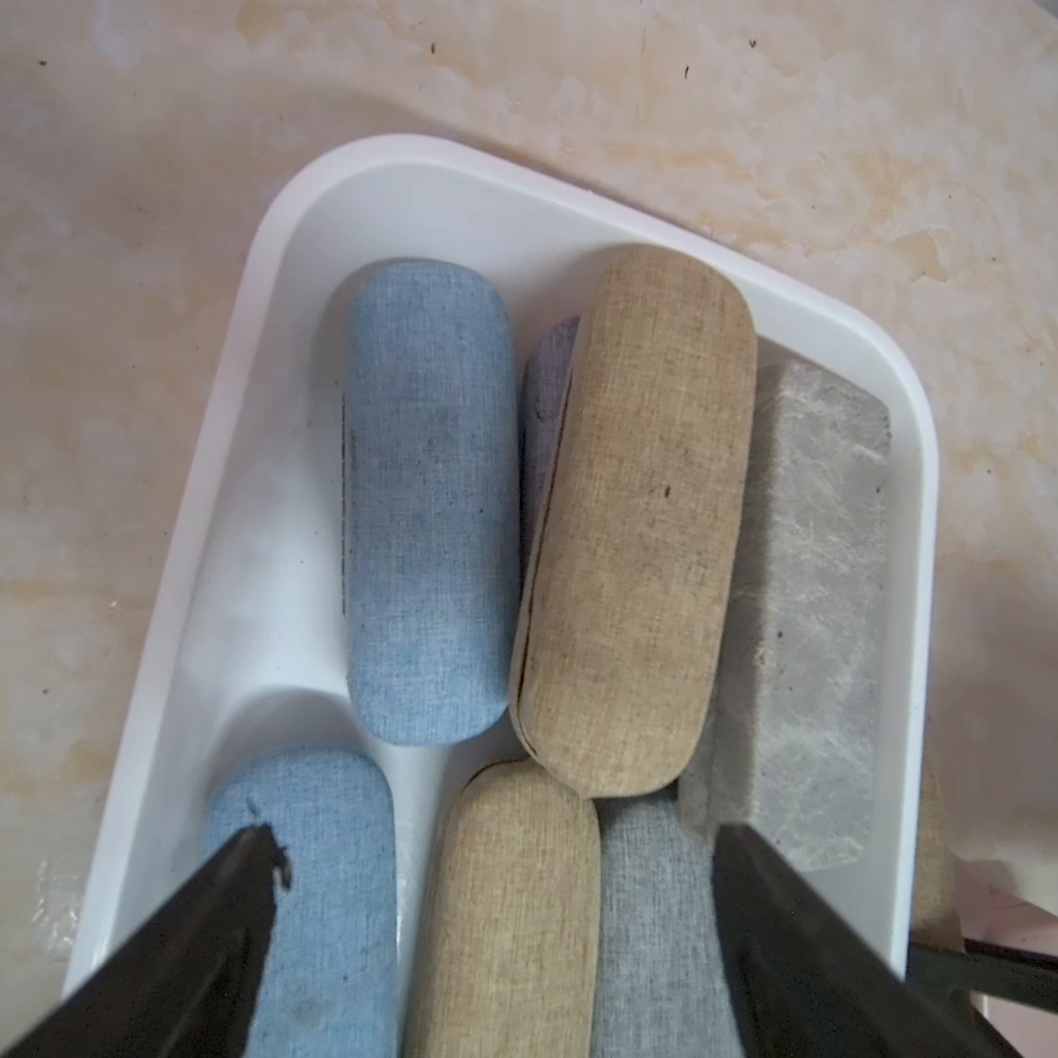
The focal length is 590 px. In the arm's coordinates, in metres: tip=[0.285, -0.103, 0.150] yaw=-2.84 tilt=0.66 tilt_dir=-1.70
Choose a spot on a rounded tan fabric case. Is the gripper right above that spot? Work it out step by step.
Rounded tan fabric case: pixel (631, 560)
Spot straight below the gripper: (388, 728)
Gap right in the image: about 0.062 m
Gap up in the image: about 0.049 m
Image right, in the arm's axes = (cos(yaw), sin(yaw)) = (cos(-2.84), sin(-2.84)) = (-0.955, -0.297)
Image up, in the arm's axes = (-sin(yaw), cos(yaw)) = (0.297, -0.955)
Move = gap right * image right + gap up * image up = 0.062 * (-0.955, -0.297) + 0.049 * (0.297, -0.955) = (-0.045, -0.065) m
Goal = tip + move = (0.285, -0.103) + (-0.045, -0.065) = (0.240, -0.168) m
Distance to move = sqrt((-0.045)^2 + (-0.065)^2) = 0.079 m
Lined up (within 0.02 m)? 0.079 >= 0.02, so no
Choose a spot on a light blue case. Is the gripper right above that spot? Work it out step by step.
Light blue case: pixel (431, 575)
Spot straight below the gripper: (388, 728)
Gap right in the image: about 0.012 m
Gap up in the image: about 0.046 m
Image right, in the arm's axes = (cos(yaw), sin(yaw)) = (cos(-2.84), sin(-2.84)) = (-0.955, -0.297)
Image up, in the arm's axes = (-sin(yaw), cos(yaw)) = (0.297, -0.955)
Move = gap right * image right + gap up * image up = 0.012 * (-0.955, -0.297) + 0.046 * (0.297, -0.955) = (0.002, -0.047) m
Goal = tip + move = (0.285, -0.103) + (0.002, -0.047) = (0.287, -0.150) m
Distance to move = sqrt(0.002^2 + (-0.047)^2) = 0.047 m
Lined up (within 0.02 m)? 0.047 >= 0.02, so no
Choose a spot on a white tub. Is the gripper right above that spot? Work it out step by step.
White tub: pixel (243, 659)
Spot straight below the gripper: (388, 728)
Gap right in the image: about -0.047 m
Gap up in the image: about 0.020 m
Image right, in the arm's axes = (cos(yaw), sin(yaw)) = (cos(-2.84), sin(-2.84)) = (-0.955, -0.297)
Image up, in the arm's axes = (-sin(yaw), cos(yaw)) = (0.297, -0.955)
Move = gap right * image right + gap up * image up = -0.047 * (-0.955, -0.297) + 0.020 * (0.297, -0.955) = (0.051, -0.005) m
Goal = tip + move = (0.285, -0.103) + (0.051, -0.005) = (0.336, -0.108) m
Distance to move = sqrt(0.051^2 + (-0.005)^2) = 0.051 m
Lined up (within 0.02 m)? 0.051 >= 0.02, so no
